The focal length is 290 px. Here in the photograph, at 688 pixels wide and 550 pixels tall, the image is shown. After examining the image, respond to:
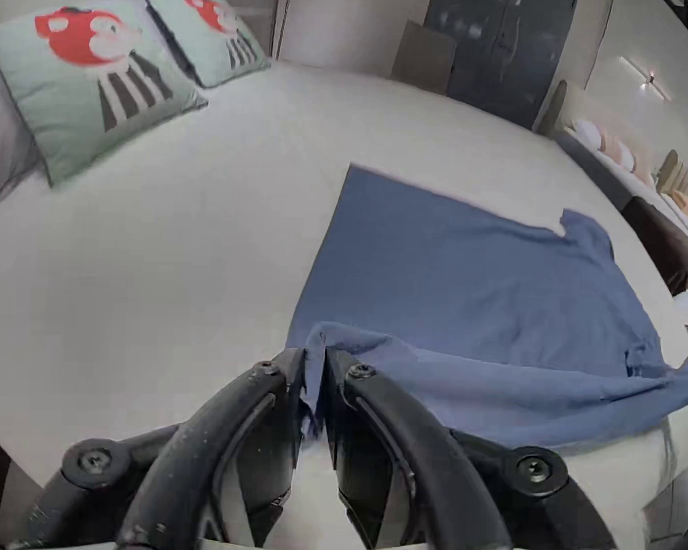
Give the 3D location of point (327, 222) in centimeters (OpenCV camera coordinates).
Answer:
(-2.1, -6.6, 35.9)

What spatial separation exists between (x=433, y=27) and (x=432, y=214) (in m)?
2.661

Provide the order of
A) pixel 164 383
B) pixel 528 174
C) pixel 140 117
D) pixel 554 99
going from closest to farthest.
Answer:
pixel 164 383
pixel 140 117
pixel 528 174
pixel 554 99

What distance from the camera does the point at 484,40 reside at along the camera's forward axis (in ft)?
6.098

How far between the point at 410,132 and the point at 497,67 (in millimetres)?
2524

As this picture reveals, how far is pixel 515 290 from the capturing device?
348mm

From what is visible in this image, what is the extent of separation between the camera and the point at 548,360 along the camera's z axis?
28.6 cm

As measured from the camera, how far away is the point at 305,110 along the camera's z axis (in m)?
0.616

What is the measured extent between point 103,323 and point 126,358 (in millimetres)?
48

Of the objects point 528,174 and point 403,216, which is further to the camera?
point 528,174

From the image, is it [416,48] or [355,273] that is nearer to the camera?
[355,273]

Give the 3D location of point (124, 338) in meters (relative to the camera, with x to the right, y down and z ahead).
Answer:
(-0.194, 0.065, 0.206)

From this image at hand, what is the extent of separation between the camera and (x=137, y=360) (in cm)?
19.9

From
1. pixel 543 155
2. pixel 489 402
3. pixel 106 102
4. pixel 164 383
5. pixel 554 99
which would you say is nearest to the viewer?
pixel 164 383

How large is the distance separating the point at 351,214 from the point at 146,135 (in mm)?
429

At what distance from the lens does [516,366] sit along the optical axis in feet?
0.891

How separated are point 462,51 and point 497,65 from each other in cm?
38.9

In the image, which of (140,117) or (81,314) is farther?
(140,117)

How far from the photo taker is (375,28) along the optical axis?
1.905m

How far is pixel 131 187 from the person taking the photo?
12.68 inches

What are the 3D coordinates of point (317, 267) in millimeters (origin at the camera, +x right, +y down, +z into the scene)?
(-28, -8, 310)

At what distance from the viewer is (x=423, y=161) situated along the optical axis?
542 mm

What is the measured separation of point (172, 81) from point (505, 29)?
2965mm
